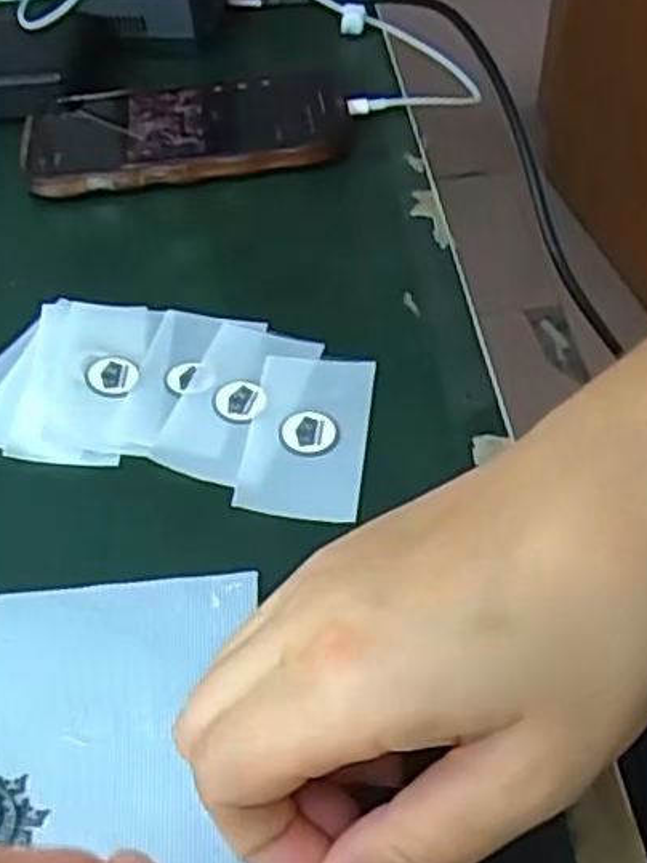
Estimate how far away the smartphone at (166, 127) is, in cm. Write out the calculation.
Opposite edges: (21, 156), (352, 116)
Actual span across the line of sight ≈ 16.0 cm
Apparent span = √((352 - 21)² + (156 - 116)²) = 333 px
Focal length ≈ 940 px
Distance = focal length × actual span / apparent span = 940 × 16.0 / 333 = 45.2 cm
